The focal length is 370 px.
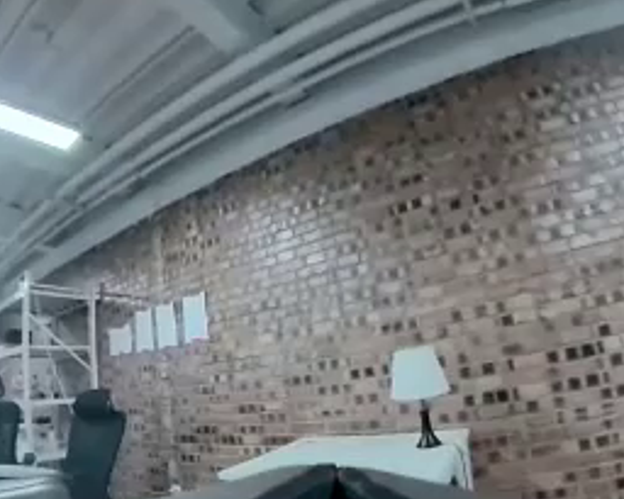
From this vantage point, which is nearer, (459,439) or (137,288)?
(459,439)

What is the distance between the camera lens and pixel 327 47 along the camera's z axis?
157.5 cm

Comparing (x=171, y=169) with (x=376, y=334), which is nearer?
(x=376, y=334)

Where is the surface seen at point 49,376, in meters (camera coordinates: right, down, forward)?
(-2.122, 0.985, 2.531)

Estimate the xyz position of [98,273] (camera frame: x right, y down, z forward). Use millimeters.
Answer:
(-1789, 187, 2862)

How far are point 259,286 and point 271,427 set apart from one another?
0.743 metres

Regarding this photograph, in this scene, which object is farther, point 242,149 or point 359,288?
point 242,149

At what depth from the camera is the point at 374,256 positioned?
5.444ft

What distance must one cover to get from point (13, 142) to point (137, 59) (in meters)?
1.226

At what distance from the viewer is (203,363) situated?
2056mm

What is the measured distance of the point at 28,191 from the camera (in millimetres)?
2915

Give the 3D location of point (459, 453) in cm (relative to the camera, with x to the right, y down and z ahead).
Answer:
(51.2, 71.6, 111.2)

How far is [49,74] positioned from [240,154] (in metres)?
1.263

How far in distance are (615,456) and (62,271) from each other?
168.94 inches

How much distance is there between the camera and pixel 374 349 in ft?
5.147

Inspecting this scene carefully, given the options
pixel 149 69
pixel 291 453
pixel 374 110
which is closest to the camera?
pixel 291 453

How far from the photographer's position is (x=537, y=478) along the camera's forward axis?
3.627 ft

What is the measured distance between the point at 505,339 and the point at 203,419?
168.7 centimetres

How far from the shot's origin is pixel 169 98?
2255 mm

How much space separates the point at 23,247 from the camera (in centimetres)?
311.9

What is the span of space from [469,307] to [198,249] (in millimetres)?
1620

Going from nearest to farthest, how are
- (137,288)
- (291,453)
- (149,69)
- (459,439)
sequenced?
(459,439)
(291,453)
(149,69)
(137,288)

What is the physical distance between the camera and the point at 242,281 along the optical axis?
202.2 cm
